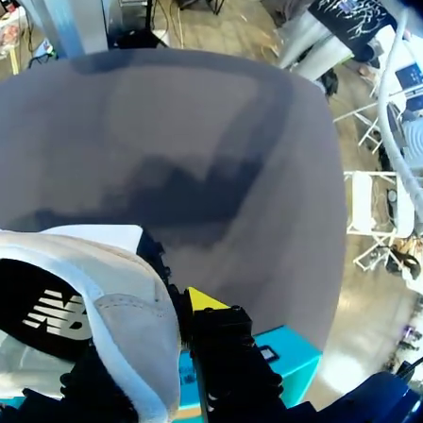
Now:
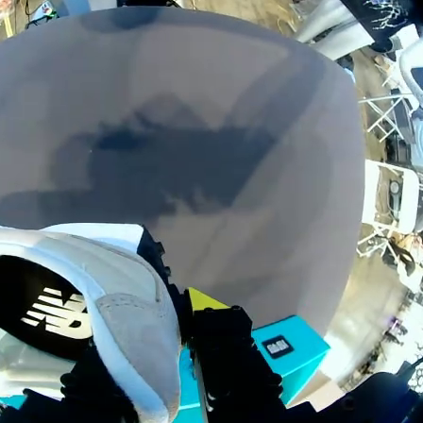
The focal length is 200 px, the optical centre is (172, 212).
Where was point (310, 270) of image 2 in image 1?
[292, 278]
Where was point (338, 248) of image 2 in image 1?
[322, 255]
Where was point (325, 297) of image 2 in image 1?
[316, 307]
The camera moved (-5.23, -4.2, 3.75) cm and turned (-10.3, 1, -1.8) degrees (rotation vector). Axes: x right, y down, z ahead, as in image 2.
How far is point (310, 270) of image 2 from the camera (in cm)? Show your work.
Same point in image 1: (292, 278)
Lens distortion: too large to triangulate
Depth by eye ≈ 34.9 cm
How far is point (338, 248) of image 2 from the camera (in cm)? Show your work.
Same point in image 1: (322, 255)
Lens distortion: too large to triangulate
Depth by eye ≈ 35.8 cm
